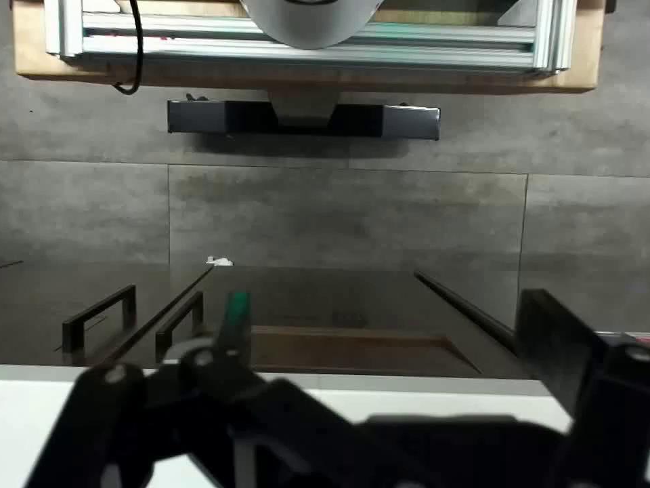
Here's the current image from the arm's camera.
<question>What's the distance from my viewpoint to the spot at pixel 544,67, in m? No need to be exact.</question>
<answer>0.52 metres</answer>
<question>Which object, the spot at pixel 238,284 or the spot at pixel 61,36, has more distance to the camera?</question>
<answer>The spot at pixel 238,284</answer>
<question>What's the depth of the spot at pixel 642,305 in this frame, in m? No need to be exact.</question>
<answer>0.87 metres</answer>
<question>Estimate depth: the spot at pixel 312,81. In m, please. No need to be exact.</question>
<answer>0.55 metres</answer>
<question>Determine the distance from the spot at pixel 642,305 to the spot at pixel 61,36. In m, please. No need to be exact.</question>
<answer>0.94 metres</answer>
